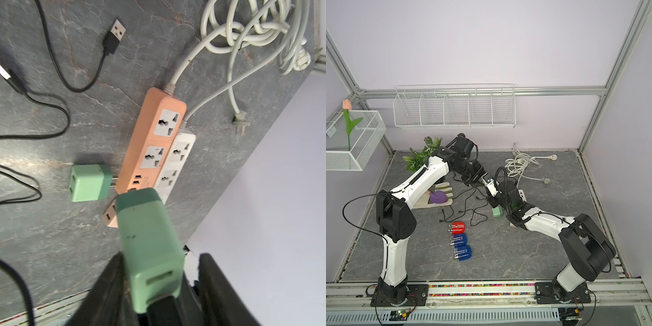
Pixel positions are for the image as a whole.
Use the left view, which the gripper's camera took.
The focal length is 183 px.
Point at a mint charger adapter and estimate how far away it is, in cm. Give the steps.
Position in the image: (148, 231)
Endpoints: (122, 255), (180, 243)
Size in the image = √((180 - 122)² + (255 - 243)²) = 59 px
True size ≈ 2.5 cm
Distance from the camera = focal length · true size / size in the image = 183 · 2.5 / 59 = 7.8 cm
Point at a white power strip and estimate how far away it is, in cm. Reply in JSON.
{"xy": [178, 158], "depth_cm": 29.9}
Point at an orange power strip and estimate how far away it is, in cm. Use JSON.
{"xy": [157, 140], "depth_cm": 24.8}
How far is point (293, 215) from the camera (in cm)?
53.3
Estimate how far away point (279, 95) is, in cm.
46.8
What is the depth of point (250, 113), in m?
0.428
